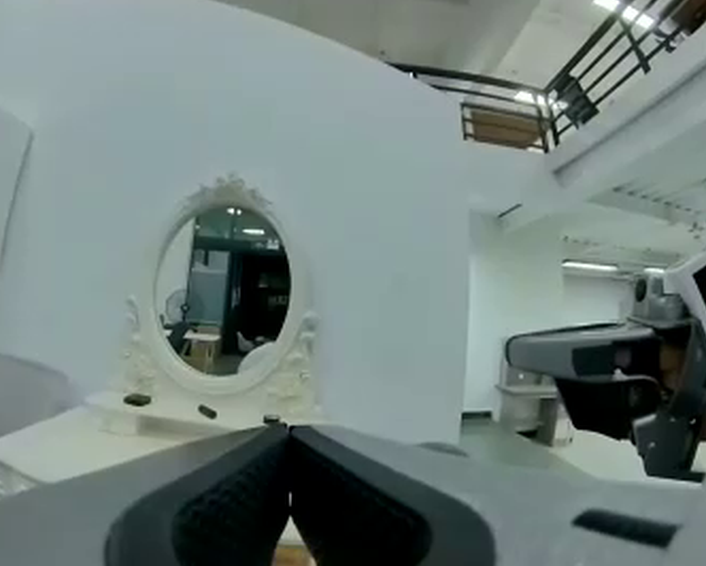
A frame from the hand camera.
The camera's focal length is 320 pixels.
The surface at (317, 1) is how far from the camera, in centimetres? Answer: Approximately 388.7 cm.
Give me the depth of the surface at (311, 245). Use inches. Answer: 40.5 in, roughly.
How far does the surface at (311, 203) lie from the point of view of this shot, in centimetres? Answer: About 104.3 cm from the camera.
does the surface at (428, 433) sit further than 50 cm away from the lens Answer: yes
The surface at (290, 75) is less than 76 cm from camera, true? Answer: no
